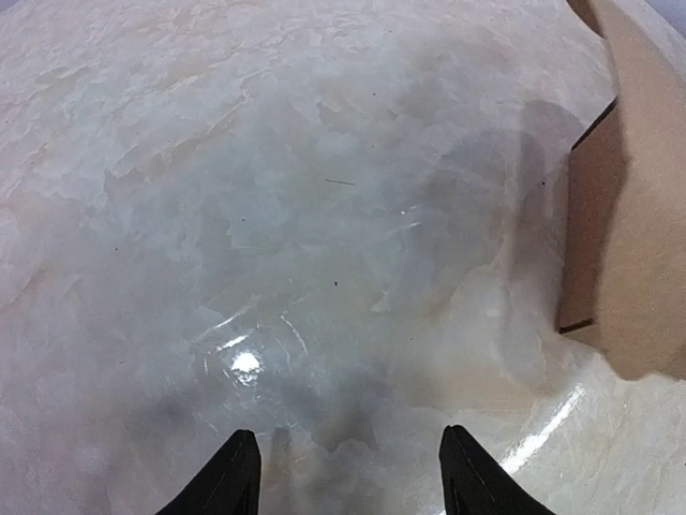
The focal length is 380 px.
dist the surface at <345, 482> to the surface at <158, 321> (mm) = 93
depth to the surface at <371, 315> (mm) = 143
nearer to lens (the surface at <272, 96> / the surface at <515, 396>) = surface at <515, 396>
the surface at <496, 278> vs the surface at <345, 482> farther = surface at <496, 278>
